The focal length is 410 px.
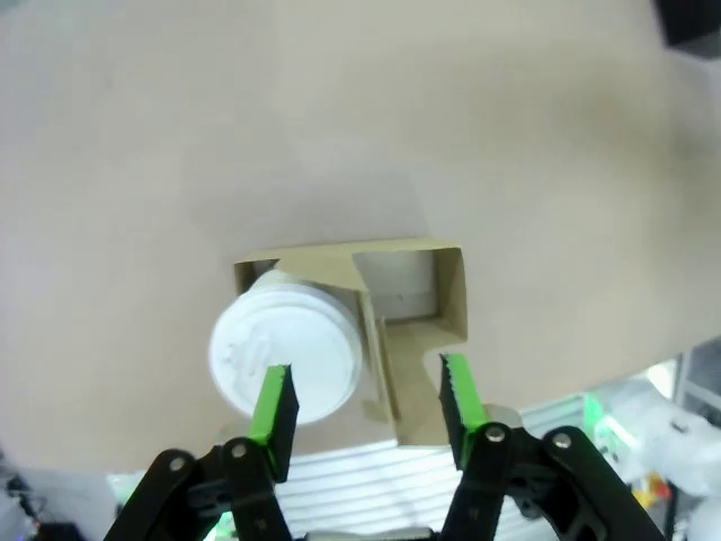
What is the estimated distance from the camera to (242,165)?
0.368 meters

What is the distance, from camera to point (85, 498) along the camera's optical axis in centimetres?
128.7

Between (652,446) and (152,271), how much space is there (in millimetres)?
772

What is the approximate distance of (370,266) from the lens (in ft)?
1.305

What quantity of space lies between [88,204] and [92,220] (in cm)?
1.8

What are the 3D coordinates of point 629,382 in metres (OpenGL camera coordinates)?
(0.487, -0.192, -0.612)

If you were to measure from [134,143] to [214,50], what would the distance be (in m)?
0.122

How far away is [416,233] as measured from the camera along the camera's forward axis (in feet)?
1.304

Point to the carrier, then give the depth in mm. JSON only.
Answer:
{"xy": [447, 287], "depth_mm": 379}

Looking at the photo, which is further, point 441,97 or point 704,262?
point 704,262

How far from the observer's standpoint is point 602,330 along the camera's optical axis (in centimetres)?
44.5

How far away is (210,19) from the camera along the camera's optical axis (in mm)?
338

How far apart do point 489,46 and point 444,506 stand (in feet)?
2.306

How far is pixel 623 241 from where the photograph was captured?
428mm

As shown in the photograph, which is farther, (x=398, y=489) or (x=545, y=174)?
(x=398, y=489)

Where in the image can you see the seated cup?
(284, 358)

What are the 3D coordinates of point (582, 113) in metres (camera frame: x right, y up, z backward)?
(0.256, 0.187, -0.396)

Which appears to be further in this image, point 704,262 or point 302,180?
point 704,262

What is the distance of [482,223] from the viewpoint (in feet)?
1.324
